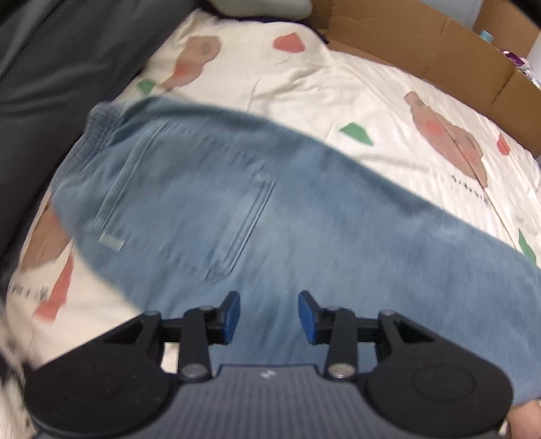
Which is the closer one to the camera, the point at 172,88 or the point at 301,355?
the point at 301,355

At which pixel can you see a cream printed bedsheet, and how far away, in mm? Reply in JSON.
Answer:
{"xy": [338, 88], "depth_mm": 346}

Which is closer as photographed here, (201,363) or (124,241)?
(201,363)

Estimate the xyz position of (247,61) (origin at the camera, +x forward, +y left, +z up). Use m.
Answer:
(0.325, 0.032, 0.281)

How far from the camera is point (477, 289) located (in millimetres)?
224

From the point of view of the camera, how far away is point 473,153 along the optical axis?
1.072 feet

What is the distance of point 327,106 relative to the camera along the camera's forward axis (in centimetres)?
32.6

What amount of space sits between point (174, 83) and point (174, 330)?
0.380m

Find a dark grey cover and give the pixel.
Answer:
(50, 68)

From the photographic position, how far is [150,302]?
198 mm

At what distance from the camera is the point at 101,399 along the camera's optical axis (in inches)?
1.55

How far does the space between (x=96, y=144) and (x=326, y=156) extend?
0.881 ft

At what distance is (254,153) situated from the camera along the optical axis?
242 mm

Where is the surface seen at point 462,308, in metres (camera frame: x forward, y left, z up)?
(0.217, -0.229, -0.083)

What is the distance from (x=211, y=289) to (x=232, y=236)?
5.1cm

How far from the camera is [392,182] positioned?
0.864ft

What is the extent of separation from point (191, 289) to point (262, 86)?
0.972ft

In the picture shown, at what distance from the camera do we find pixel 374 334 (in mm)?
85

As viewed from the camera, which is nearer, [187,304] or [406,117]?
[187,304]
